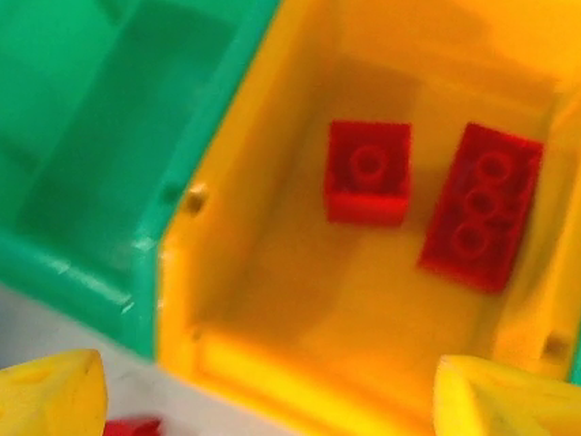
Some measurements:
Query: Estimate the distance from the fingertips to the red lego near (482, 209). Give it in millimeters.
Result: 151 millimetres
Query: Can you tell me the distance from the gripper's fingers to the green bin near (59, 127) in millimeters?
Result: 220 millimetres
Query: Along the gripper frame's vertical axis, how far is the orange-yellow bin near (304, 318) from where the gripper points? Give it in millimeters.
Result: down by 81 millimetres
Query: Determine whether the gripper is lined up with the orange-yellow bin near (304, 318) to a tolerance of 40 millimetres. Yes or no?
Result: no
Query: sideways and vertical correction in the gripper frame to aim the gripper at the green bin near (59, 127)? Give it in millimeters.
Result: left by 109 millimetres, down by 21 millimetres
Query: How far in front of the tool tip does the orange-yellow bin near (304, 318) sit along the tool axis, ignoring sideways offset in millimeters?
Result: 114 millimetres
